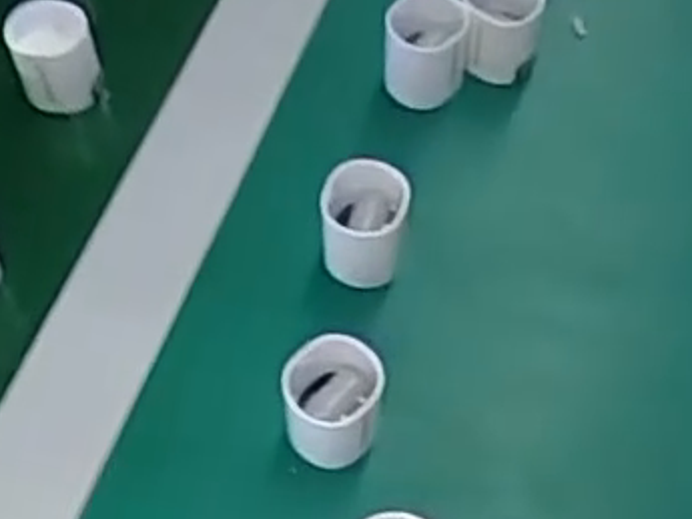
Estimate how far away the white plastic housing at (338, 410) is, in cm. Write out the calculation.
Opposite edges: (332, 333), (332, 471)
True size ~ 4.4 cm
Size in pixels = 471 - 333 = 138 px
Focal length ~ 1260 px
Distance = focal length * true size / size in pixels = 1260 * 4.4 / 138 = 40.2 cm
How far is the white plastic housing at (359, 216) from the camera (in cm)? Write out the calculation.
Opposite edges: (365, 158), (365, 291)
True size ~ 4.6 cm
Size in pixels = 291 - 158 = 133 px
Distance = focal length * true size / size in pixels = 1260 * 4.6 / 133 = 43.6 cm
